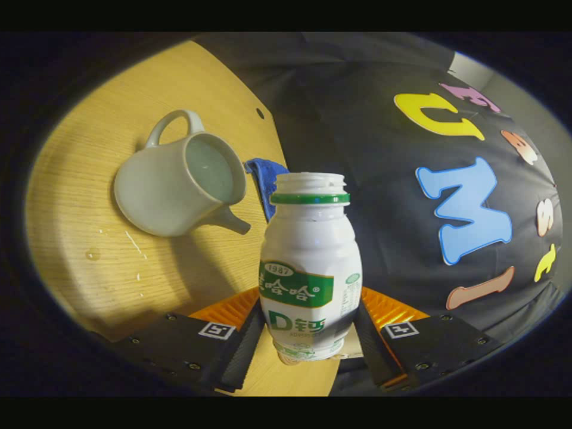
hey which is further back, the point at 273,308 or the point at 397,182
point at 397,182

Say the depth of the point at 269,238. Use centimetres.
9.2

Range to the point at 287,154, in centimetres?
53.5

